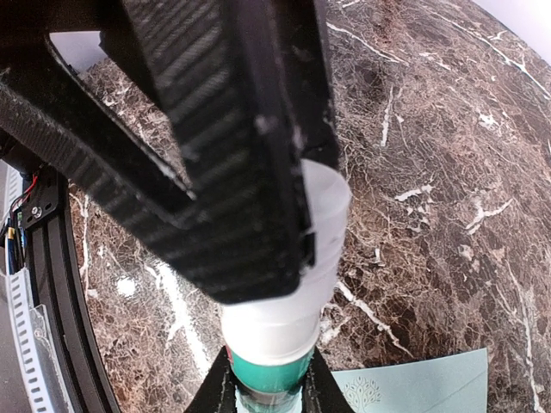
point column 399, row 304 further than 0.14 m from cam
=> Yep.
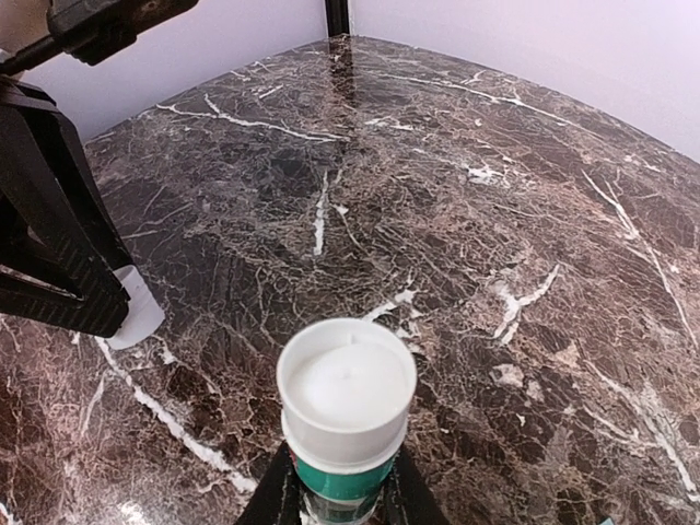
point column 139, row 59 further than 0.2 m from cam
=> Yep.
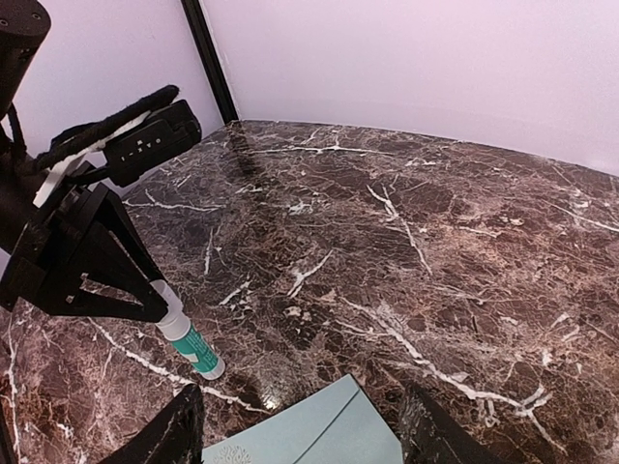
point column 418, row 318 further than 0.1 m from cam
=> Yep.
